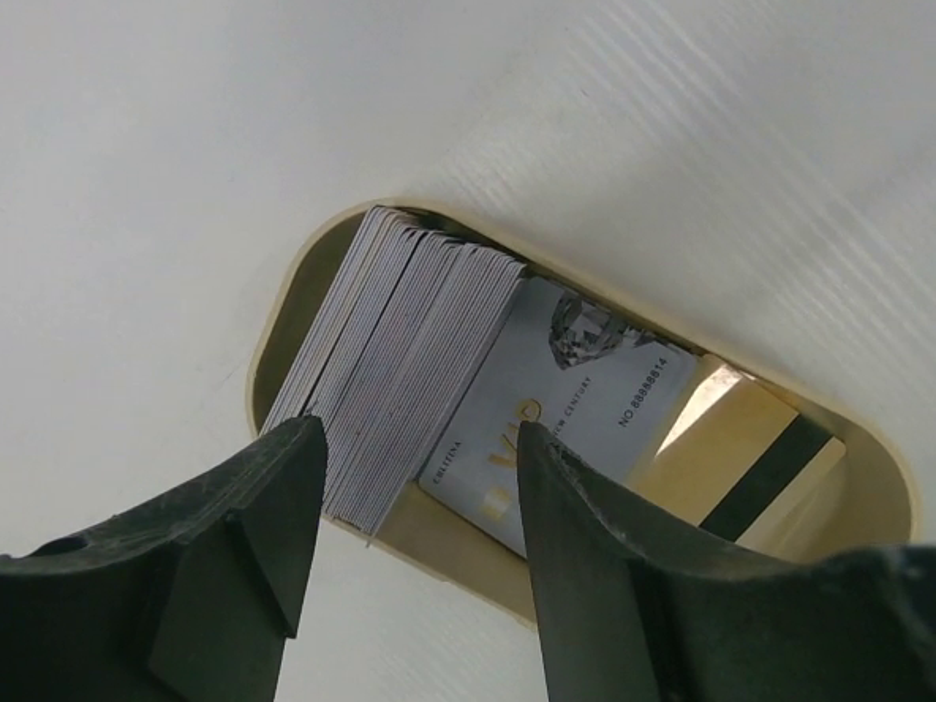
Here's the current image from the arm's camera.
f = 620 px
Please report the distance between the lens and the tan tray at (870, 505).
18.0cm
is the tan tray at (870, 505) on the gripper's right side
Yes or no?
yes
